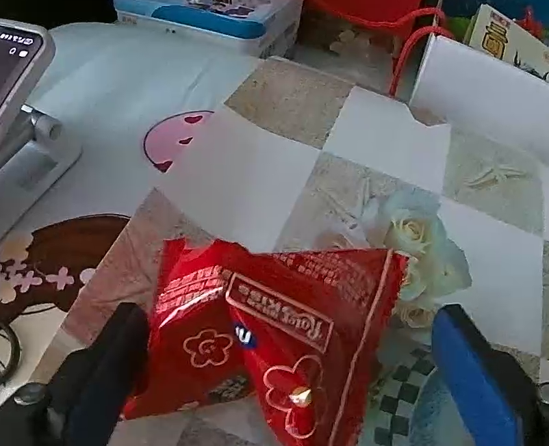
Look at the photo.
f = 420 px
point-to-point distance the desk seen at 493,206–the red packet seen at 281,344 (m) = 0.150
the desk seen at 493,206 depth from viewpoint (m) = 0.194
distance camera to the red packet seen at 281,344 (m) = 0.098
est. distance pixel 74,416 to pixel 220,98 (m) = 0.191
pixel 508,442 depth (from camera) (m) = 0.062
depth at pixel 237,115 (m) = 0.205
